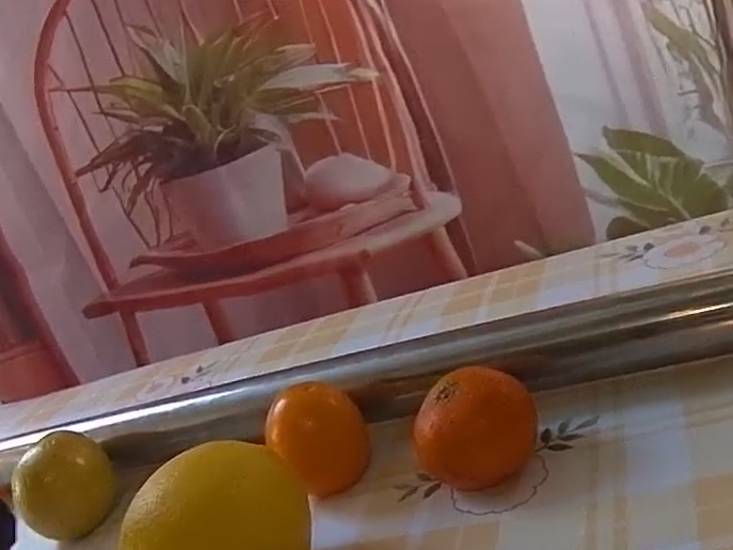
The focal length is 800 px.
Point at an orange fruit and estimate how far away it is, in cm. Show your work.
Pixel: (476, 425)
Opposite edges: (449, 484), (505, 372)
Apparent size = √((505 - 449)² + (484 - 372)²) = 125 px
Actual size ≈ 3.9 cm
Distance = focal length × actual size / apparent size = 800 × 3.9 / 125 = 25.0 cm
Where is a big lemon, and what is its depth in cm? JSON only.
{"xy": [221, 506], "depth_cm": 21.6}
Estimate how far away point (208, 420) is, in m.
0.323
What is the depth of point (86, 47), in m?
0.703
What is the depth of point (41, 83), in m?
0.737
